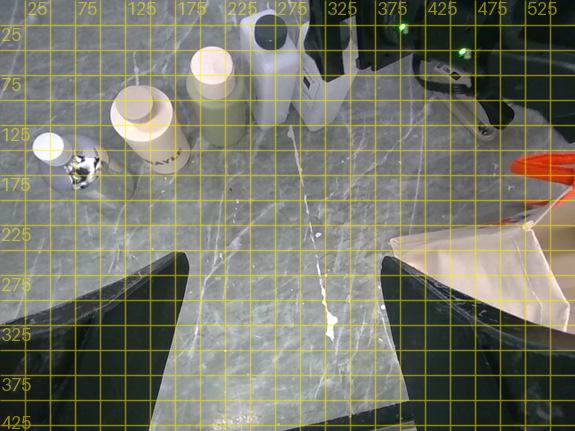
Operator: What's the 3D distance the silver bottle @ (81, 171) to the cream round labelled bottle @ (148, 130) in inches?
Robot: My estimate is 3.4 in.
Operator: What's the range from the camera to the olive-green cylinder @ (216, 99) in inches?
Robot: About 16.1 in from the camera.
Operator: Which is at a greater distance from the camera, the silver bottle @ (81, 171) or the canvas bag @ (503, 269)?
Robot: Probably the silver bottle.
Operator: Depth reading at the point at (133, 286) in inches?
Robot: It's roughly 4.2 in from the lens.
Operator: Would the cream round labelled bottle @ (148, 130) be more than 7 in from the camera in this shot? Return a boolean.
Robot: True
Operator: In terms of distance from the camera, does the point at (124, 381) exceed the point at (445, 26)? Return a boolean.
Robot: False
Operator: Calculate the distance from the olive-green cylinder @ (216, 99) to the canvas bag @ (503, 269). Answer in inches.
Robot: Estimated: 13.8 in.
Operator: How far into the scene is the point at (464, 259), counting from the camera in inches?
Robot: Roughly 14.9 in from the viewpoint.
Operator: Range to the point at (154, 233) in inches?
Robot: Somewhere near 19.6 in.
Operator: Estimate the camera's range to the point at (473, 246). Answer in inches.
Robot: 14.0 in, roughly.
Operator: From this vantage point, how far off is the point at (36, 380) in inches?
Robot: Roughly 2.5 in.
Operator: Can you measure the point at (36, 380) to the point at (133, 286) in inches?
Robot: About 1.7 in.
